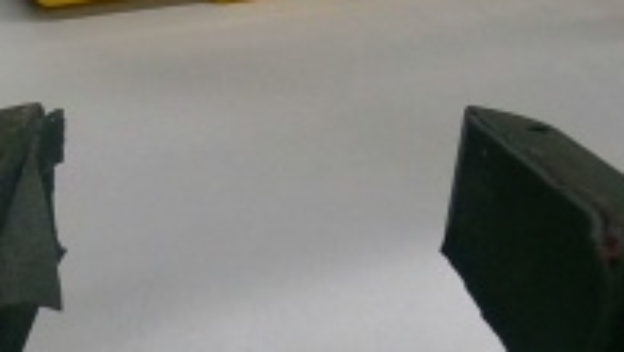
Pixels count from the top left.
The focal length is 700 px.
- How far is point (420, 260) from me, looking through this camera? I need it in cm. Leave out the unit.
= 19
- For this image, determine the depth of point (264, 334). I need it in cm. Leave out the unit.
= 16
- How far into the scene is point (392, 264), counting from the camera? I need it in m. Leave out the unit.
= 0.19
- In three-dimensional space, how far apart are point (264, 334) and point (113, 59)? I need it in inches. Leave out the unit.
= 5
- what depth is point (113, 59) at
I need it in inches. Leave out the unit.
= 9
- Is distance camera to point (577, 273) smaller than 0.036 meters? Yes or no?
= no
